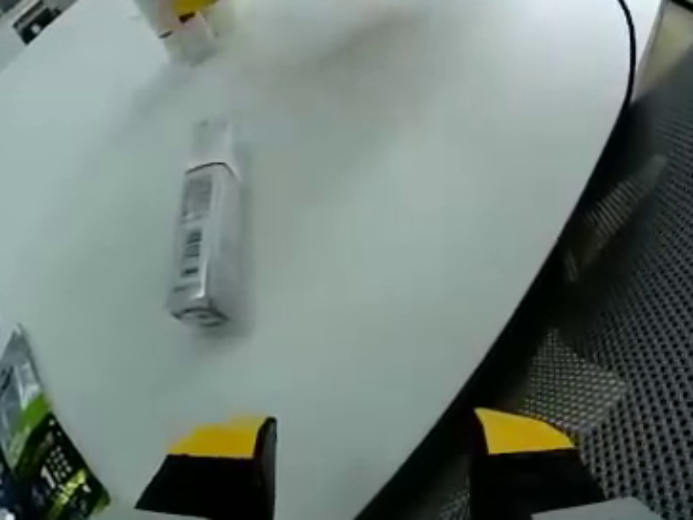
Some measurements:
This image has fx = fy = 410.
Compute the depth of the table at (405,153) in camera coordinates.
Options: 5.2 inches | 13.4 inches | 8.3 inches
Answer:
8.3 inches
Tell me which of the surface at (453,197) and the surface at (69,39) is more distant from the lens.
Options: the surface at (69,39) | the surface at (453,197)
Answer:
the surface at (69,39)
Using depth, how far is the table at (405,153) from the surface at (522,335)?
Options: 9.1 inches | 2.2 inches | 4.4 inches
Answer:
4.4 inches
Quick one: the surface at (249,52) nearer the lens than the surface at (564,314)?
Options: Yes | No
Answer:
No
